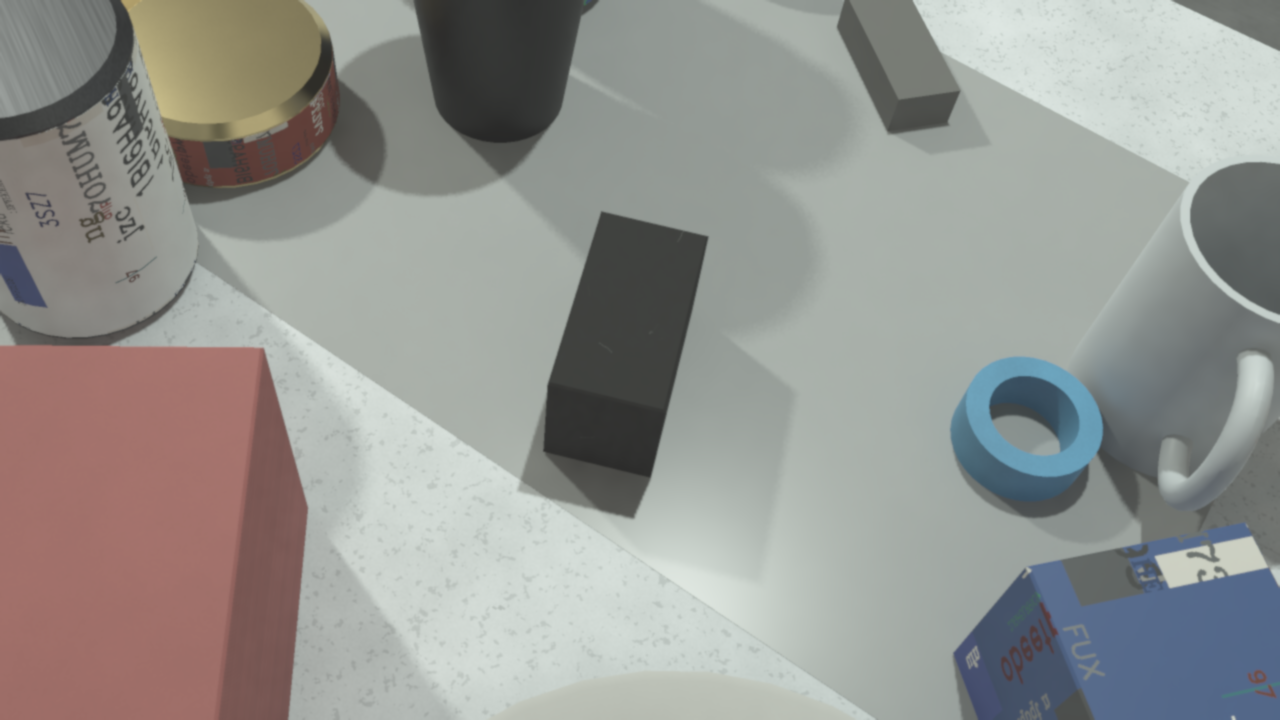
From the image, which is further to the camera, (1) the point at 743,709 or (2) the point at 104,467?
(1) the point at 743,709

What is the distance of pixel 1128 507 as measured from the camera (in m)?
0.461

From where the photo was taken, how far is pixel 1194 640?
35.8 cm

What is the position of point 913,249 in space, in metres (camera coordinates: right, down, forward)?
(0.108, -0.043, 0.514)

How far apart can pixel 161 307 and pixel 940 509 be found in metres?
0.282

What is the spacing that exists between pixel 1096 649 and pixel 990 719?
62mm

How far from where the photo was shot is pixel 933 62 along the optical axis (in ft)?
1.786

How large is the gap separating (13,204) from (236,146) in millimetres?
99

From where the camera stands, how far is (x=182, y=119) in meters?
0.470

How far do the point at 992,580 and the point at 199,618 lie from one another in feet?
0.851

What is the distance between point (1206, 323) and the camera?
0.404 m

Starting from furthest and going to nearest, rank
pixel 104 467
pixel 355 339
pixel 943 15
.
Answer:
1. pixel 943 15
2. pixel 355 339
3. pixel 104 467

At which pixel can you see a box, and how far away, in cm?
(623, 344), 42.3 cm

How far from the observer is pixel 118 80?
385 millimetres

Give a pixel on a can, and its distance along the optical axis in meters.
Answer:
[239,85], 0.481 meters

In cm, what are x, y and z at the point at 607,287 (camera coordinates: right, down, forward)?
(-1.1, -2.4, 43.4)

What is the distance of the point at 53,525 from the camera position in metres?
0.316

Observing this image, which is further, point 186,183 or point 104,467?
point 186,183

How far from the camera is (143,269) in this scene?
0.441 meters
